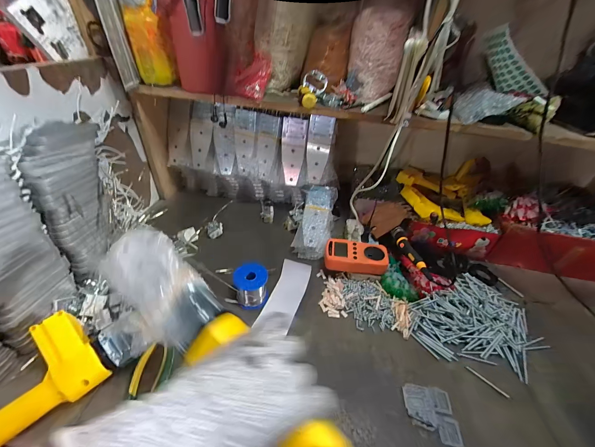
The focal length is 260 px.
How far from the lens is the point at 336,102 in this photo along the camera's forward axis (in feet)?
1.737

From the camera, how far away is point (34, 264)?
1.285 ft

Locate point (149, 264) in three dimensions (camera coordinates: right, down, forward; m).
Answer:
(-0.166, 0.046, 0.292)

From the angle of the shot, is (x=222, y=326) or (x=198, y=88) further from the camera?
(x=198, y=88)

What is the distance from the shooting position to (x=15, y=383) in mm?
387

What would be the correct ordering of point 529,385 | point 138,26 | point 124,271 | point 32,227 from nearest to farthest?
point 124,271 → point 32,227 → point 529,385 → point 138,26

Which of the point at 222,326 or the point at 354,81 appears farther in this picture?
the point at 354,81

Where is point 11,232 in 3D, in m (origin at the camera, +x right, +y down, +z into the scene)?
(-0.397, 0.013, 0.361)

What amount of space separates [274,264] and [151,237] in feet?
0.885

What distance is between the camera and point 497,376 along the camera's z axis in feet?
1.360

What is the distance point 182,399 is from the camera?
6.40 inches

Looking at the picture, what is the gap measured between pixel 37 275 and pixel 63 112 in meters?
0.279

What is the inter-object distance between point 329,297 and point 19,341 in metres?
0.501

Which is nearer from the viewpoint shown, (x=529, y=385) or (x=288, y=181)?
(x=529, y=385)

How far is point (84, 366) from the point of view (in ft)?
1.198

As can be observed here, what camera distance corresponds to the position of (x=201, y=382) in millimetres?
175

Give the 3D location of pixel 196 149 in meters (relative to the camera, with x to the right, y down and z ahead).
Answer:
(-0.268, -0.194, 0.687)

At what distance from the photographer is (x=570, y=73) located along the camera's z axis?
57.9 centimetres

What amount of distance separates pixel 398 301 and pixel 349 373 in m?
0.170

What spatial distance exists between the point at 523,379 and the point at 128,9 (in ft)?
3.059

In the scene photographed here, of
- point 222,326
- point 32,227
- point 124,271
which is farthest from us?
point 32,227

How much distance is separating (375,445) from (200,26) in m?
0.690

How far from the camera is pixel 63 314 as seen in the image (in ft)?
1.252
